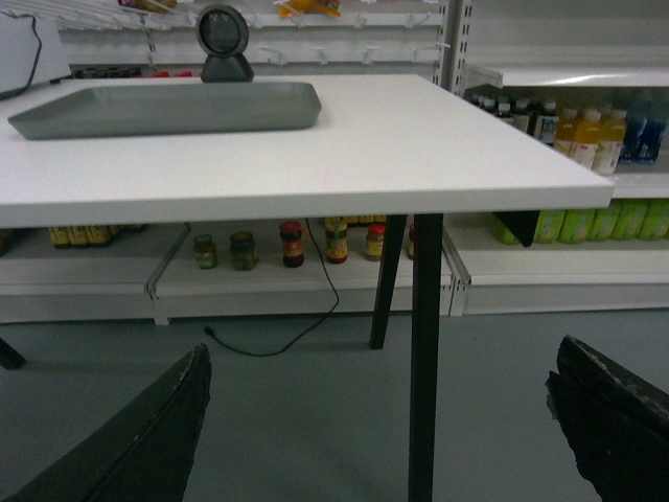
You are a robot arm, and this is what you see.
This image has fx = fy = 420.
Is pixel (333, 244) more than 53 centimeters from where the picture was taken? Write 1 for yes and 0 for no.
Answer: 1
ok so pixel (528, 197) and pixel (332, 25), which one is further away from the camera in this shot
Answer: pixel (332, 25)
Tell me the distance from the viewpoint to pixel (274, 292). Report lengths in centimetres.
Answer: 127 centimeters
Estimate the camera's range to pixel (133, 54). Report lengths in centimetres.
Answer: 128 centimeters
